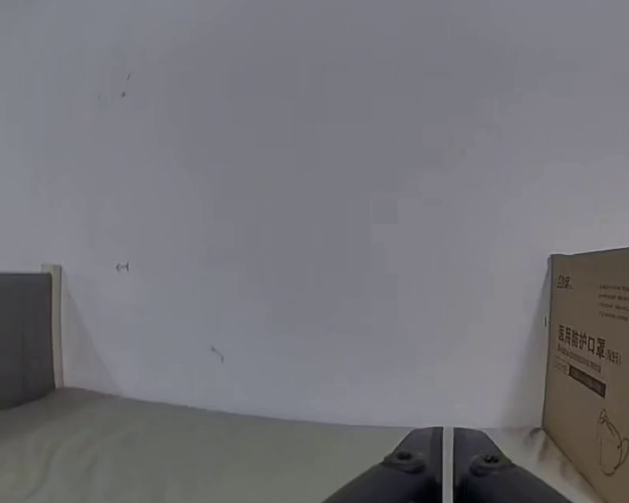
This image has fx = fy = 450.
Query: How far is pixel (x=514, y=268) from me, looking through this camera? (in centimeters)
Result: 113.2 cm
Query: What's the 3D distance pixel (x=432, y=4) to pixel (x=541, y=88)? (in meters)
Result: 0.427 m
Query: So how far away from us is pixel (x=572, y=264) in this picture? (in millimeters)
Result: 946 mm
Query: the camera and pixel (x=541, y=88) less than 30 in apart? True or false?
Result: False
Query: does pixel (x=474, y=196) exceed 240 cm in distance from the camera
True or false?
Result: False
